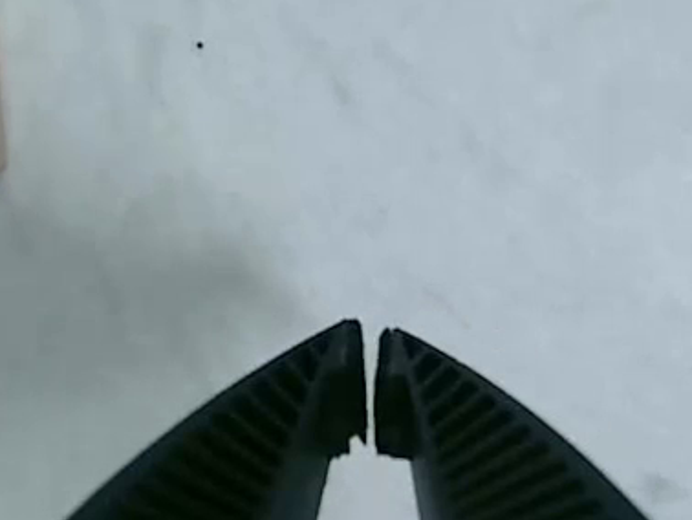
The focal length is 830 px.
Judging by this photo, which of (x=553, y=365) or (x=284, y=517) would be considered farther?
(x=553, y=365)

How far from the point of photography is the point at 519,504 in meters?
0.09

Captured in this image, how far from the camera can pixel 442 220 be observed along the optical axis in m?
0.15

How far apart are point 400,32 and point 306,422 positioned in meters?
0.07

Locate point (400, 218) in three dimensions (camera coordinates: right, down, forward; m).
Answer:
(0.010, -0.008, 0.152)

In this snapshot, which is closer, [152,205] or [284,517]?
[284,517]

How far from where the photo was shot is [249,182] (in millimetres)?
147

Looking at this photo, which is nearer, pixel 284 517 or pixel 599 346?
pixel 284 517

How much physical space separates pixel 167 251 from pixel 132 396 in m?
0.03

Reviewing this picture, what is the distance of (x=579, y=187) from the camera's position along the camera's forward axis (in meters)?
0.15

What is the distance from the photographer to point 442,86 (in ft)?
0.48

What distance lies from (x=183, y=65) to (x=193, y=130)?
0.01m

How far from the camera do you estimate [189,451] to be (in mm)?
101

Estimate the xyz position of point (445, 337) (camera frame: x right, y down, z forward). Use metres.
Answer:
(0.019, 0.015, 0.159)

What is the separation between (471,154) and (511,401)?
0.184 ft

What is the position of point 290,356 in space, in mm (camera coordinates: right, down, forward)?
(-8, 14, 120)

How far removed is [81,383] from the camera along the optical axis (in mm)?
154

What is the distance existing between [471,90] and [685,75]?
0.04 meters

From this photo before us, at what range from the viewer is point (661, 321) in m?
0.16

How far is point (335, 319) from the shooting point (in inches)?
6.14

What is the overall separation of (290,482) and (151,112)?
0.235ft
